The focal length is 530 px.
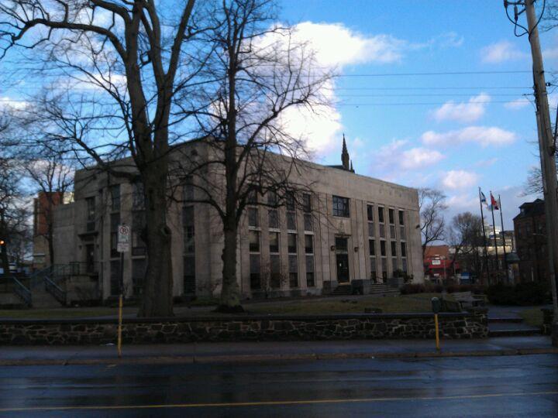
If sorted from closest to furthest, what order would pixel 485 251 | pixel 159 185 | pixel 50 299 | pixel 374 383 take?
pixel 374 383 < pixel 159 185 < pixel 50 299 < pixel 485 251

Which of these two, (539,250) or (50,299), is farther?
(539,250)

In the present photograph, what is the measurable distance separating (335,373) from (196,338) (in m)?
6.86

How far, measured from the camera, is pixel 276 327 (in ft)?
57.8

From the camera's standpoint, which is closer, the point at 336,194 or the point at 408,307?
the point at 408,307

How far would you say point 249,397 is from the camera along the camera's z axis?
8773 mm

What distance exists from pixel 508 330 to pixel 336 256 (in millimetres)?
33789

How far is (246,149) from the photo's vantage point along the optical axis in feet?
75.2

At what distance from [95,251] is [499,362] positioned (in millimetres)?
41507

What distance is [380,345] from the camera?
1644 cm

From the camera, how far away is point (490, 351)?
15133 mm

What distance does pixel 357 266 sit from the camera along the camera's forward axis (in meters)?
54.2

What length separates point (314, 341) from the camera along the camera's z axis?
17.4 meters

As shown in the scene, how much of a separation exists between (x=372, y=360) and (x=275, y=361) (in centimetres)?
259

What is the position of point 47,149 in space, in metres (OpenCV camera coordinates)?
(-8.24, -2.11, 18.88)

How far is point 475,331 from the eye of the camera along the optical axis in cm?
1805

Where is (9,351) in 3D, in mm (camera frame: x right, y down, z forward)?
(-7964, 4206, 15680)

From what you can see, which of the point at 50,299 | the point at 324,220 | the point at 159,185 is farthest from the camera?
the point at 324,220

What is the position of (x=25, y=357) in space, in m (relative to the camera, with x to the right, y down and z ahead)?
(-6.90, 4.03, 14.41)

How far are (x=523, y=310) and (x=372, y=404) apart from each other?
65.9 ft

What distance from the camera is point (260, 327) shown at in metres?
17.5

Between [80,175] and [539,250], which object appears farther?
[539,250]

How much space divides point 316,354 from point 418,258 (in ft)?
176
